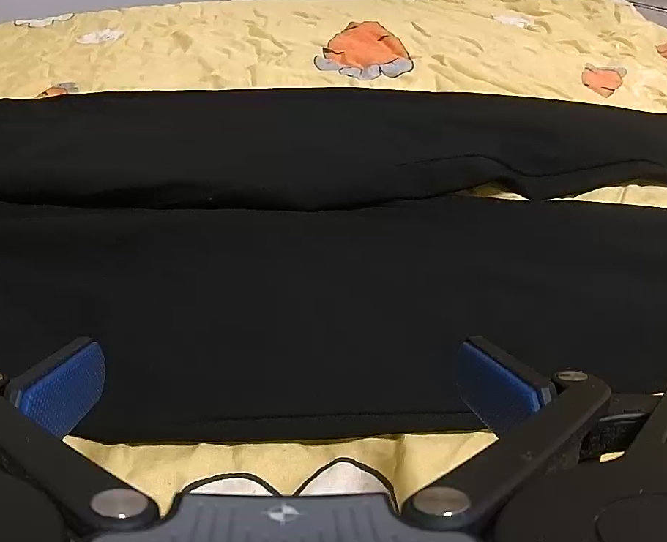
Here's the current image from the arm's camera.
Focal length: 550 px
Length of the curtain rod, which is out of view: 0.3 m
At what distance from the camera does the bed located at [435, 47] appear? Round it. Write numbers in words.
twenty-one inches
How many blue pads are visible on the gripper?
Two blue pads are visible on the gripper.
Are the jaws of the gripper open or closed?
The jaws of the gripper are open.
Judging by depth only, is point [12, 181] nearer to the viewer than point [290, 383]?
no
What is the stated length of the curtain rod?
The stated length of the curtain rod is 0.3 m.
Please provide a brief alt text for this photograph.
A gripper with blue pads is positioned over a black garment lying on yellow patterned fabric.
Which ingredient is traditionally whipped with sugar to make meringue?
Egg whites
